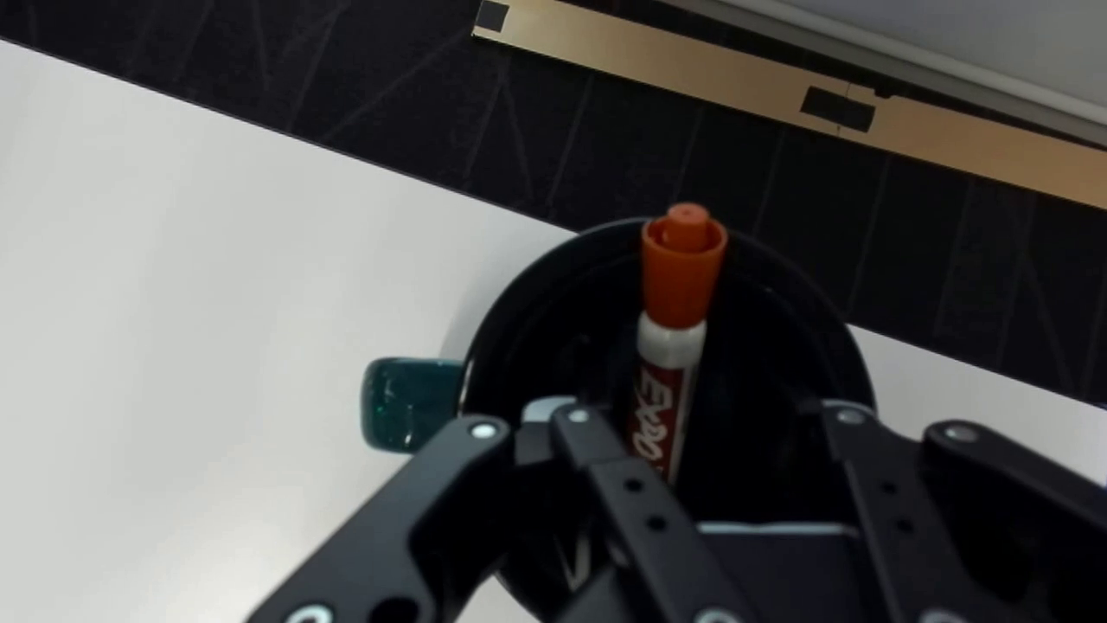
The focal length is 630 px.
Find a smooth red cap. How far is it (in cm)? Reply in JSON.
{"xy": [686, 234], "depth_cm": 14.1}
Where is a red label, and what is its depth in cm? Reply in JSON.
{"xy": [659, 383], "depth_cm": 16.4}
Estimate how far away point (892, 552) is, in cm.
8.1
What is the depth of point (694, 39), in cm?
108.2
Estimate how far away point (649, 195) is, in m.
1.04
